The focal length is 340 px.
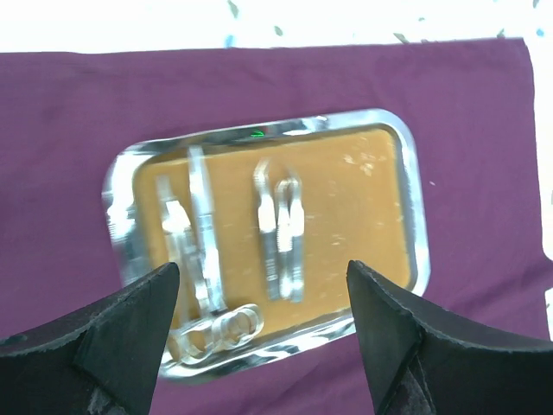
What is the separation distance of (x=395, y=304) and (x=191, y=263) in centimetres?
19.0

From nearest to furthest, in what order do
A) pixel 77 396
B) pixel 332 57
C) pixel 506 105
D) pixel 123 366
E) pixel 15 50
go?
pixel 77 396 → pixel 123 366 → pixel 15 50 → pixel 332 57 → pixel 506 105

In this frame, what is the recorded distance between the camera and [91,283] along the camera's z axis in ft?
0.783

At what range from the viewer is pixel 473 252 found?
35.7cm

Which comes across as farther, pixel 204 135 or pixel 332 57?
pixel 332 57

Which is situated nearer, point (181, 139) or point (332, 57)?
point (181, 139)

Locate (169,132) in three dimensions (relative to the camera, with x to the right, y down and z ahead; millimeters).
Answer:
(-84, -58, 250)

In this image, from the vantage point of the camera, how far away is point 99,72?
0.760 feet

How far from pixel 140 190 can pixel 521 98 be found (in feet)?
1.316

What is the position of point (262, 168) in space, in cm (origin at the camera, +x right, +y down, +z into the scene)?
(-1.6, -3.4, 27.3)

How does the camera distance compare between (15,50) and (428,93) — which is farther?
(428,93)

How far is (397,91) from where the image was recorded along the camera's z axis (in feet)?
1.027

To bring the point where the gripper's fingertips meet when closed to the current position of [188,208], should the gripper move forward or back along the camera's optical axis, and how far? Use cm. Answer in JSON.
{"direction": "forward", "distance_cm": 10.5}

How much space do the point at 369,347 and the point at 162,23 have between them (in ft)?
0.830

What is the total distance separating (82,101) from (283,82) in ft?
0.491

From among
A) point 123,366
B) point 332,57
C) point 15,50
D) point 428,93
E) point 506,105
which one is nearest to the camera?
point 123,366

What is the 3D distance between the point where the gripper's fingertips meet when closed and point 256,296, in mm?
138

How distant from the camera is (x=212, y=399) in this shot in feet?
0.896

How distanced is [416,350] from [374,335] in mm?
32

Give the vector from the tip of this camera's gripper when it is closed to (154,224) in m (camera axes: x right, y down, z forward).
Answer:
(-0.086, -0.014, 0.099)

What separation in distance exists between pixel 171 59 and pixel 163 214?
0.115 metres

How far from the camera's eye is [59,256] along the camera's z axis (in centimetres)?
23.1

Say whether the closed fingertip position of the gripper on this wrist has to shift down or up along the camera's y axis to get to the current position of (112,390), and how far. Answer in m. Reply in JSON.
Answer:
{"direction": "down", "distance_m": 0.023}

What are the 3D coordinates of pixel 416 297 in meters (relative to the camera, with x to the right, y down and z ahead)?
(0.040, 0.026, 0.100)

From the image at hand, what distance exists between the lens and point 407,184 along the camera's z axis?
31.7cm

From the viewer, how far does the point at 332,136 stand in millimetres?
291

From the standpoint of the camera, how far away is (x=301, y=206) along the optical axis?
285 mm
